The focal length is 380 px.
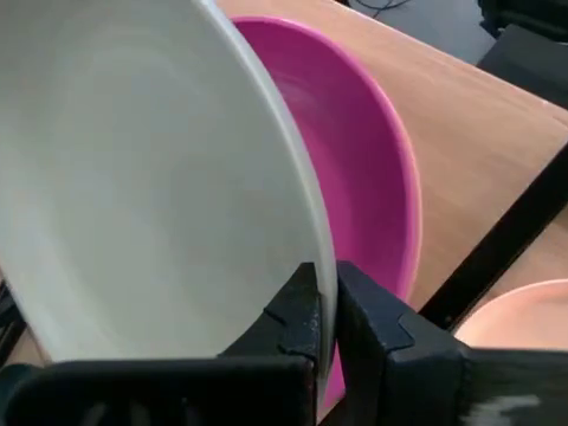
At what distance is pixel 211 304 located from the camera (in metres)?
0.151

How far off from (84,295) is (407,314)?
166 millimetres

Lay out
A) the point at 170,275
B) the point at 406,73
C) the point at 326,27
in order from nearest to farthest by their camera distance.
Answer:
1. the point at 170,275
2. the point at 406,73
3. the point at 326,27

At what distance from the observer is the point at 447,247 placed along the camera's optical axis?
298 mm

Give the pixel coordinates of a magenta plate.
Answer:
[370, 202]

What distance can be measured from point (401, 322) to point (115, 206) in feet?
0.455

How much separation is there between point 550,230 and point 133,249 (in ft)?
0.888

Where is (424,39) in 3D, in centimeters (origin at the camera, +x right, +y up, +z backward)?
(43.2, 53.4, -117.5)

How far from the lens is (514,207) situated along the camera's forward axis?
0.411 ft

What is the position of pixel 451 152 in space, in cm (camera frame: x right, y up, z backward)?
(13.4, 4.9, -30.4)

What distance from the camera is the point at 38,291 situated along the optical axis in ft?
0.613

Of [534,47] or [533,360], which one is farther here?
[534,47]

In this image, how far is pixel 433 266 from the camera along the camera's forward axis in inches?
11.86

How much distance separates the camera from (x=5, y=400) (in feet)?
1.767

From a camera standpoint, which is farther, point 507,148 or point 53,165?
point 507,148

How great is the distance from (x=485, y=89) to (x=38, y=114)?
297 millimetres

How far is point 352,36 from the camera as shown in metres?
0.359

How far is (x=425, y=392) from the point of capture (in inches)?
1.88
